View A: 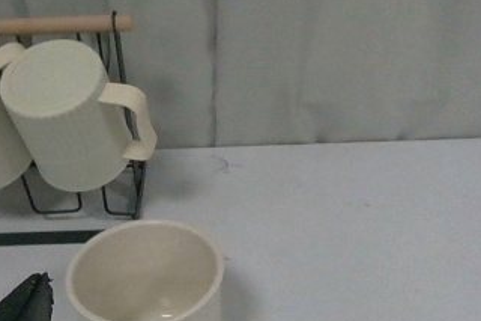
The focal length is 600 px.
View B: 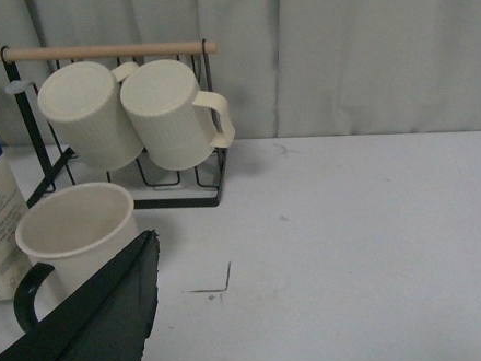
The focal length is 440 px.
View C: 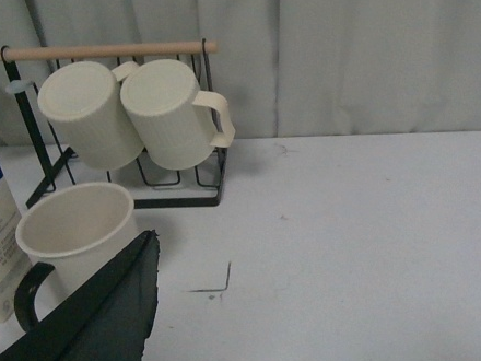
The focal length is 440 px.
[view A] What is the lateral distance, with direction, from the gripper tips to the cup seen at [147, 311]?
6.2 cm left, more or less.
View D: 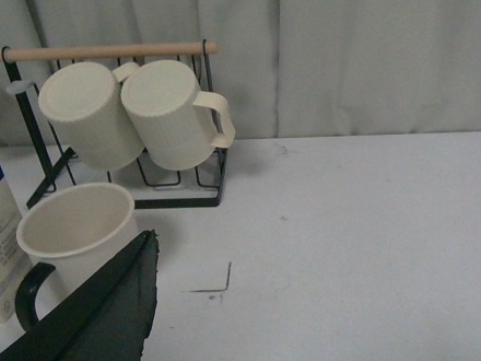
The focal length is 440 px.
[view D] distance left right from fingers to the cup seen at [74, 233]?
About 20.9 cm left, I think.
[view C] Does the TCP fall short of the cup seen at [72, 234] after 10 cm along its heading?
yes
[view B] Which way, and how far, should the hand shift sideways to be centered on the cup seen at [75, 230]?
20.8 cm left, roughly.
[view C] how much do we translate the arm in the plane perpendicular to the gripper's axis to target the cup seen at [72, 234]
21.0 cm left and 22.1 cm down.
